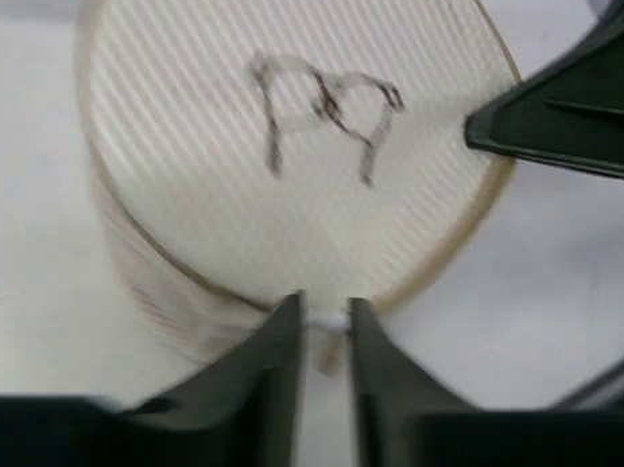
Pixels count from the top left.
What's the 3D distance pixel (x=100, y=42) to the bra @ (x=324, y=106)? Roughly is fine. Write numbers in words.
Answer:
seven centimetres
please estimate depth for the bra @ (x=324, y=106)
Roughly is fine. Write numbers in words.
Answer:
nineteen centimetres
Farther one, pixel (x=549, y=283) or pixel (x=182, y=190)?
Answer:
pixel (x=549, y=283)
